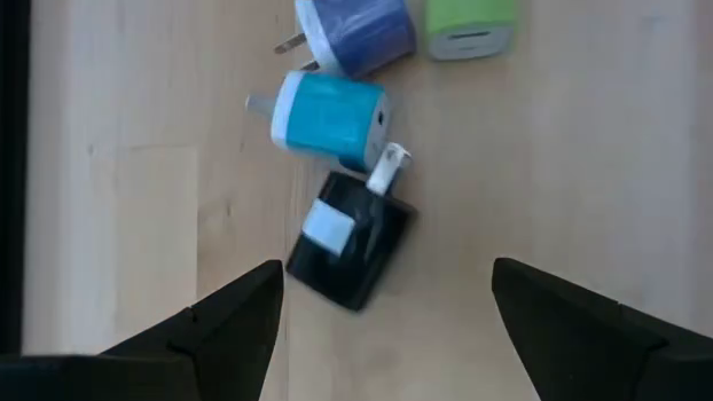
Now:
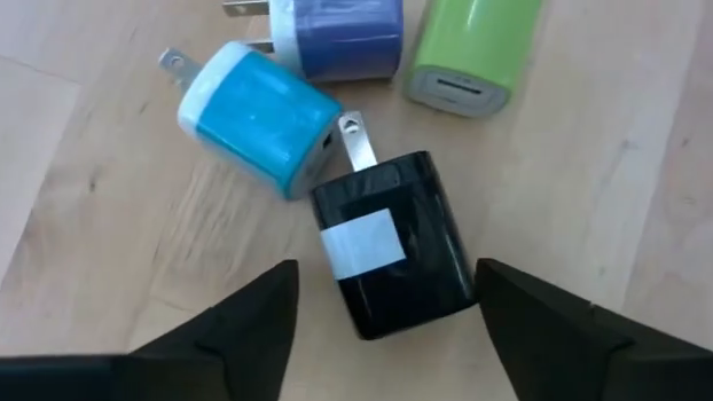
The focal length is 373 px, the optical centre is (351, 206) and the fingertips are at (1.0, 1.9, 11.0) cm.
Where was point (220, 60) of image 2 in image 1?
[286, 88]
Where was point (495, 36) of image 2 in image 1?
out of view
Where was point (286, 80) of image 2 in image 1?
[335, 85]
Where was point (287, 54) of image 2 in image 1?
[329, 65]
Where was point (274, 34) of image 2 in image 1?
[315, 54]
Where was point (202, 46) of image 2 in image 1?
[270, 83]
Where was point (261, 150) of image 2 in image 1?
[335, 141]
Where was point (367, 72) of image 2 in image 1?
[393, 54]
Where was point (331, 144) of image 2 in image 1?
[385, 120]
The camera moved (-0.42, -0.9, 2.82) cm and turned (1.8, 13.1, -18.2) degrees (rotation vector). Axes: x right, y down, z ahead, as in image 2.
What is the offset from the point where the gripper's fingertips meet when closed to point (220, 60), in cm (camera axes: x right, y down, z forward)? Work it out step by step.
In image 1: (286, 88)
Lens distortion: small
Without the rotation = (286, 88) rotated by (-1.8, -13.1, 18.2) degrees = (237, 66)
Parallax in x = 237 - 220 = 17 px
Pixels from centre = 237 - 351 = -114 px
Depth = (focal length · move right - pixels from centre · move ahead) / parallax = (373 · (-0.42) - (-114) · 2.82) / 17 = (-156.66 - (-321.48)) / 17 = 164.82 / 17 = 9.7 cm
Right of the camera = (x - centre x) · depth / focal length = (220 - 351) · 9.7 / 373 = -3.4 cm
Down from the camera = (y - centre y) · depth / focal length = (60 - 206) · 9.7 / 373 = -3.8 cm
Offset = (right, down, depth) - fingertips = (-3.4, -3.8, 9.7) - (1.0, 1.9, 11.0) = (-4.4, -5.7, -1.3) cm
Would closing now pinch that exact spot? no
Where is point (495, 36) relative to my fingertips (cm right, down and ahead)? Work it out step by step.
In image 1: out of view, so can't triangulate
Estimated depth ≈ 9.1 cm
Right of the camera = (x - centre x) · depth / focal length = (495 - 351) · 9.1 / 373 = 3.5 cm
Down from the camera = (y - centre y) · depth / focal length = (36 - 206) · 9.1 / 373 = -4.1 cm
Offset = (right, down, depth) - fingertips = (3.5, -4.1, 9.1) - (1.0, 1.9, 11.0) = (2.5, -6.0, -1.9) cm
Would closing now pinch that exact spot? no
